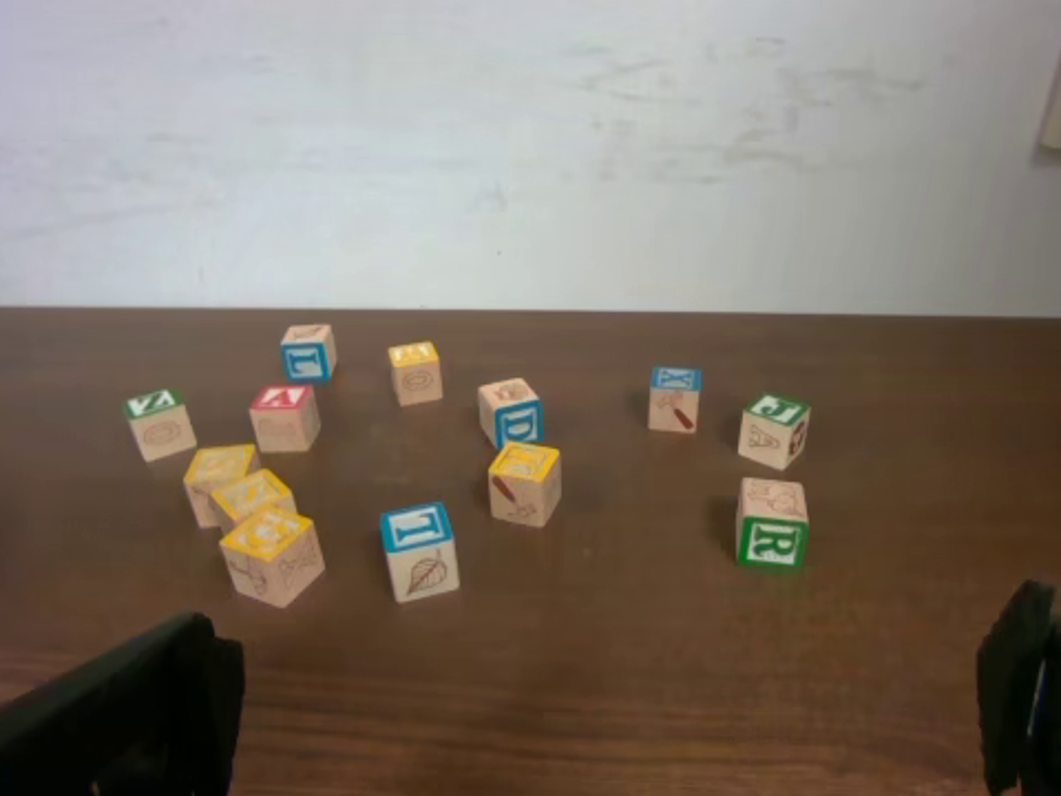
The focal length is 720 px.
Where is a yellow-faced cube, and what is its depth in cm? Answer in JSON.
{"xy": [414, 357], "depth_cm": 48.4}
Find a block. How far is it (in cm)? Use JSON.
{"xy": [272, 551], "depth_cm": 31.8}
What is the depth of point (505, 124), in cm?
55.6
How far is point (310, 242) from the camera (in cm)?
60.8
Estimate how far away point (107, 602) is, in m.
0.331
